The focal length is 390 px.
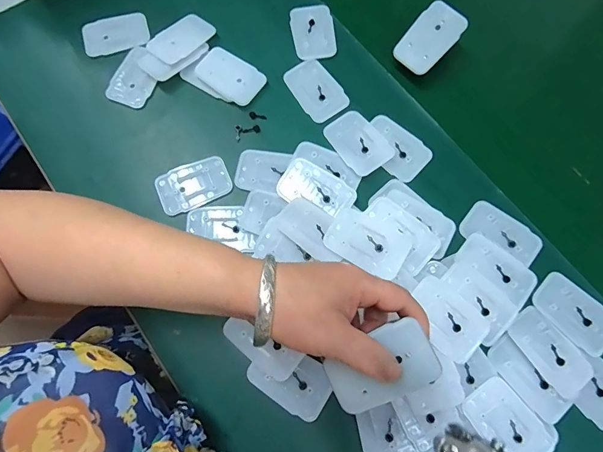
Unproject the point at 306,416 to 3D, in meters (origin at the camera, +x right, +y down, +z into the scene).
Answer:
(0.005, 0.160, 0.323)

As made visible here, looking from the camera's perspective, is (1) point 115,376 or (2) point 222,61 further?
(2) point 222,61

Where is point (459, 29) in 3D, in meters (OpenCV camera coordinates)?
(0.158, -0.195, 0.387)

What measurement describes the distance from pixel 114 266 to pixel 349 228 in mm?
190

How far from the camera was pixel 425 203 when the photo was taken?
36.9 cm

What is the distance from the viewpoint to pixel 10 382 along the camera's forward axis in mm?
196

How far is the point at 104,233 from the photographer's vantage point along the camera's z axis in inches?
9.87

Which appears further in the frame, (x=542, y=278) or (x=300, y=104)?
(x=300, y=104)

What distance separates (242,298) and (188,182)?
0.625 feet

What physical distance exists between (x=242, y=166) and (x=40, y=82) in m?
0.244

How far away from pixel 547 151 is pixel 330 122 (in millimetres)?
365

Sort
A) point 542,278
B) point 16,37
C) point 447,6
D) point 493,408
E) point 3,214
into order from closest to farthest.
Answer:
point 3,214, point 493,408, point 542,278, point 447,6, point 16,37

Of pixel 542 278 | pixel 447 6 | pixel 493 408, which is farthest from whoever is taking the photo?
pixel 447 6

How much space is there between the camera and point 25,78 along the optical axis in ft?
1.361

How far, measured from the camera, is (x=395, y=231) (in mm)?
341

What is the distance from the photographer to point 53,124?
0.402 m

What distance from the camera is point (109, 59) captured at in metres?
0.417

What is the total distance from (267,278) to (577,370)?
279 mm

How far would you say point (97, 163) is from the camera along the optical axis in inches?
15.61

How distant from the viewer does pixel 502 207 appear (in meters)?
0.369

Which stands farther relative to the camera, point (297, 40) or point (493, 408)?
point (297, 40)

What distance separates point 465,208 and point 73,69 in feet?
1.418

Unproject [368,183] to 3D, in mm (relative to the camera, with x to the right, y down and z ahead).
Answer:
(65, -42, 379)
